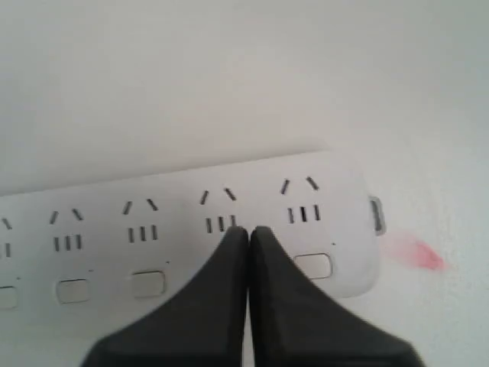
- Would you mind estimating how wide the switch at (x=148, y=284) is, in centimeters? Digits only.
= 1.7
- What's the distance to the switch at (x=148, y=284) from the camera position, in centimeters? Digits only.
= 19.4
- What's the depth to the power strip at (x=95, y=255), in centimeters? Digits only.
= 20.0
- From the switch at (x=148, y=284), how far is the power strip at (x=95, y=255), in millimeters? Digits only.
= 33
